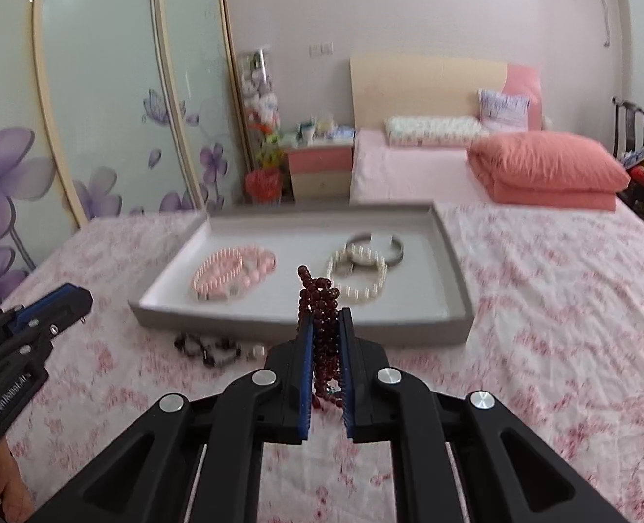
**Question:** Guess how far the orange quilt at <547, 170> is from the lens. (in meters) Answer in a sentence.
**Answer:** It's 0.864 m away.

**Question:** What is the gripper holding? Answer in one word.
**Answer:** Bracelet

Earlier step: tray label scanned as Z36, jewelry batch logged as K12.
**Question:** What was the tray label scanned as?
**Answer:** The tray label was scanned as Z36.

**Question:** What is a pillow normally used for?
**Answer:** Resting the head while sleeping

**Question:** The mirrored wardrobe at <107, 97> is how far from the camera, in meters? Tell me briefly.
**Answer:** Maybe 0.885 m.

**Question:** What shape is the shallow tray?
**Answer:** The shallow tray is rectangular.

